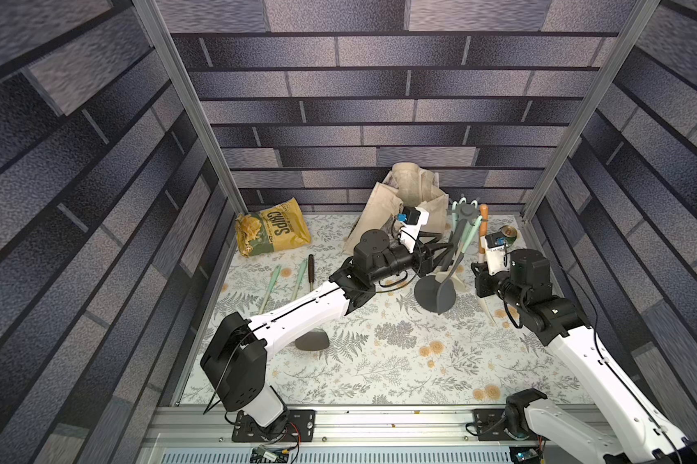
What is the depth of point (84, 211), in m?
0.571
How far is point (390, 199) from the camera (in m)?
0.921
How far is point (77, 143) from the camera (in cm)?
55.4
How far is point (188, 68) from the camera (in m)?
0.832
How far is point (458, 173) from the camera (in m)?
1.135
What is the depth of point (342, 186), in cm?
116.7
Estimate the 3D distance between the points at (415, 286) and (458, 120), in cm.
56.9
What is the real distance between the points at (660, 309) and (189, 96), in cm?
134.8
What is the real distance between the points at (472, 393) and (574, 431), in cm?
29.3
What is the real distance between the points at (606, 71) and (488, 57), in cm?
32.5
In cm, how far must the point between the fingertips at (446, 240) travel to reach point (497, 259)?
11.7
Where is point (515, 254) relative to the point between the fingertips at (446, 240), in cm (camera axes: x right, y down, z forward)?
11.1, 2.7, -9.9
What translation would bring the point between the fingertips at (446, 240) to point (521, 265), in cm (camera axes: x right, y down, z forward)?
10.9, 4.8, -12.3
